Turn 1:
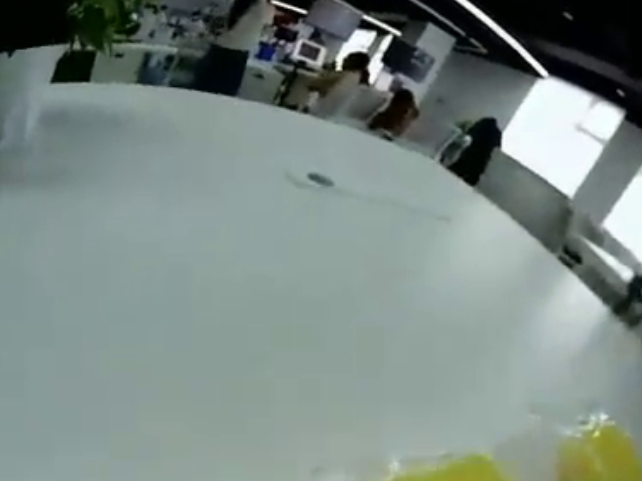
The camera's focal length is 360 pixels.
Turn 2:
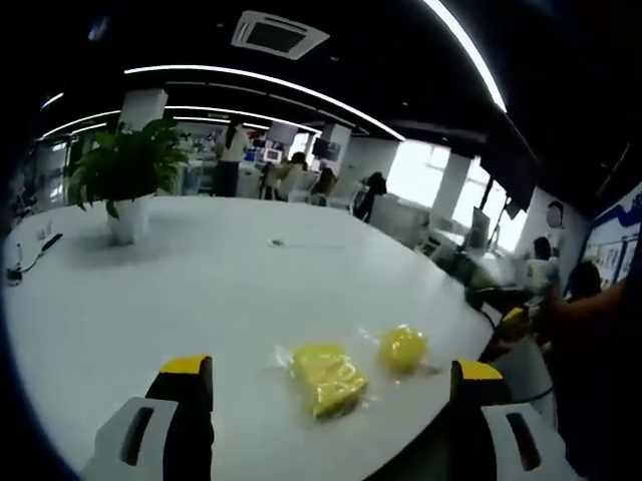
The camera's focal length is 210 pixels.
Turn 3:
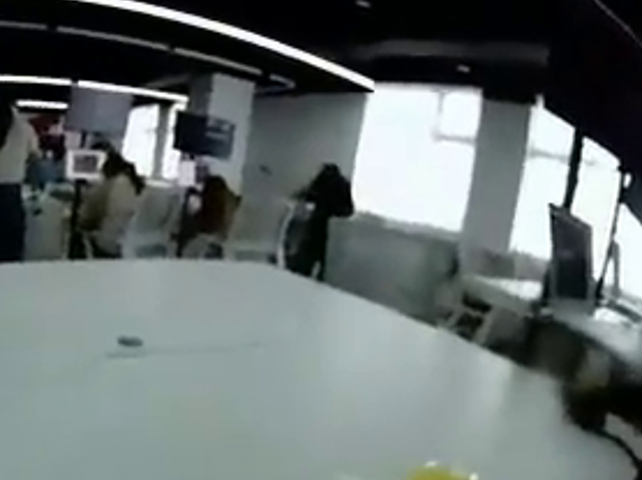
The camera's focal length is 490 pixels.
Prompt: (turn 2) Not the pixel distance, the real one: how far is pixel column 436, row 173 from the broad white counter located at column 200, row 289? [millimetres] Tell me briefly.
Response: Around 5164 mm, point to point.

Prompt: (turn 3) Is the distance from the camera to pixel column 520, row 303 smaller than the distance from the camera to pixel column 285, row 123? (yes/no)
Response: Yes

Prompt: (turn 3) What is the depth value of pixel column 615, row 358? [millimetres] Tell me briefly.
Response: About 839 mm.

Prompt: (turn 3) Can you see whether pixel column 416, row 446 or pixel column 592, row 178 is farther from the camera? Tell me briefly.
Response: pixel column 592, row 178

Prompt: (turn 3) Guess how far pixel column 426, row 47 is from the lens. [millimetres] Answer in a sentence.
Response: It's 4292 mm away.

